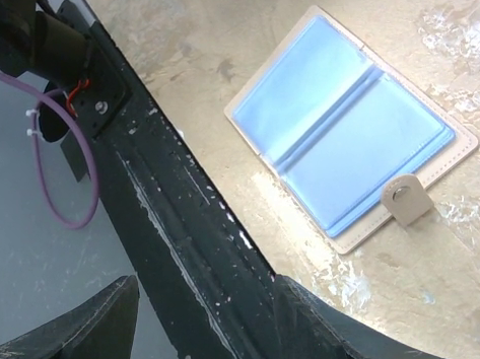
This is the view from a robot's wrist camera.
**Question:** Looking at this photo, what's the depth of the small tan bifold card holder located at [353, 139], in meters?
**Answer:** around 0.266 m

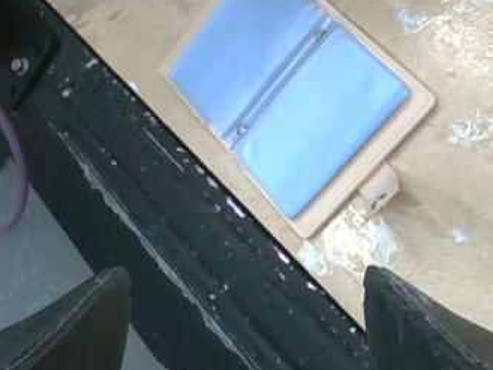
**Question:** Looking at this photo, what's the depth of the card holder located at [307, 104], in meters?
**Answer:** around 0.331 m

